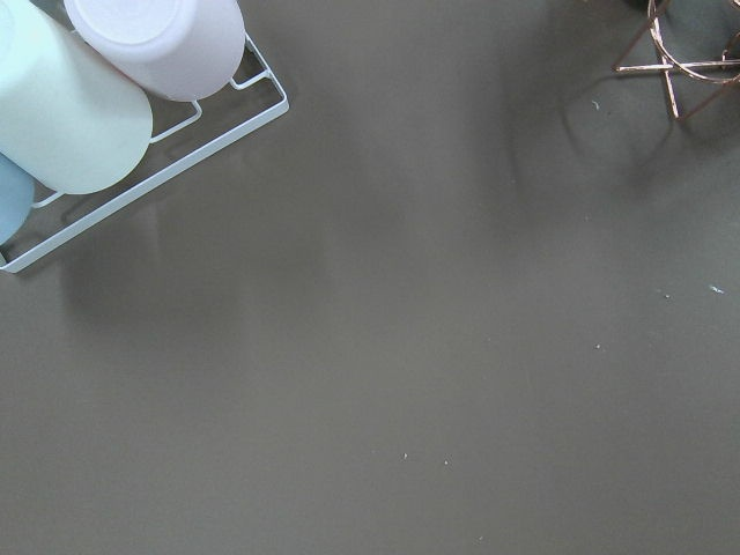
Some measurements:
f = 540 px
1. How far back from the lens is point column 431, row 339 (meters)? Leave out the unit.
0.368
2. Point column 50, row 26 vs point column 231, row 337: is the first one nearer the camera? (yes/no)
Yes
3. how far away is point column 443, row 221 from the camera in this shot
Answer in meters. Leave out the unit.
0.382
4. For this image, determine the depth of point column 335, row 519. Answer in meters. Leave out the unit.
0.348
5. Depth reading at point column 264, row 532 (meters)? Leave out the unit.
0.346
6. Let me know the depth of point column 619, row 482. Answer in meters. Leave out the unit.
0.355
